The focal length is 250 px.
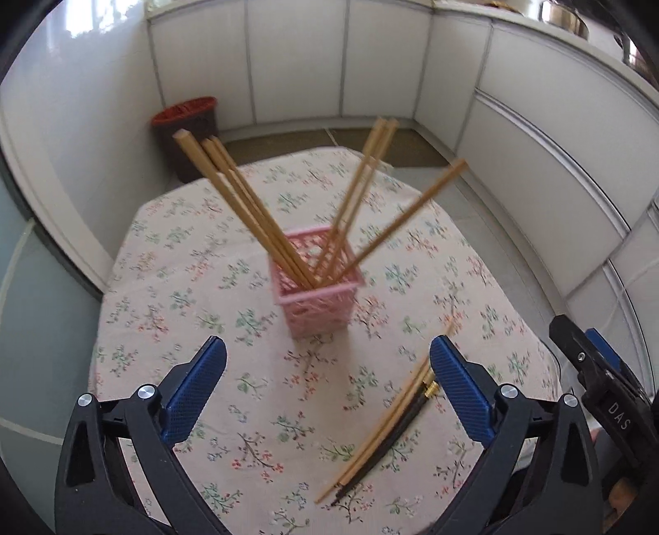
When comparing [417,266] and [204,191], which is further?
[204,191]

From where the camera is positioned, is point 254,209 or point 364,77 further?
point 364,77

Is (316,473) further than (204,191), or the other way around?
(204,191)

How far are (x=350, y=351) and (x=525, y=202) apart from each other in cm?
77.3

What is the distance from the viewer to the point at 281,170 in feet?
1.482

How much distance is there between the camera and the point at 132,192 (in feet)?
1.948

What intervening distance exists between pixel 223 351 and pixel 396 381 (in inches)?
8.55

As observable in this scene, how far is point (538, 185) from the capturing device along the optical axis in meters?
0.553

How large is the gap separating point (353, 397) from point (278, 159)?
43.8 centimetres

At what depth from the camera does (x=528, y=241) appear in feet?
2.139

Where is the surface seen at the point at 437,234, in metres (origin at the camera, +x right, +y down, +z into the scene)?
(0.176, -0.057, 0.389)

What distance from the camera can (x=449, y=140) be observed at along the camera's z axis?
3.047ft

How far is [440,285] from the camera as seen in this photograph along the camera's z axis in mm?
333

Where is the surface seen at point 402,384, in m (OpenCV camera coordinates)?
(0.081, 0.128, 0.256)

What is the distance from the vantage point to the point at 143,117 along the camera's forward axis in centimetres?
60.3

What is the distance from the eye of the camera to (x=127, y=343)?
0.256 metres

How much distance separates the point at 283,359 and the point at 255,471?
136mm

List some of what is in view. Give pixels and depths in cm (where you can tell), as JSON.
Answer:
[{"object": "floral tablecloth", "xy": [198, 264], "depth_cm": 33.8}, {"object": "pink lattice holder", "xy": [317, 288]}]
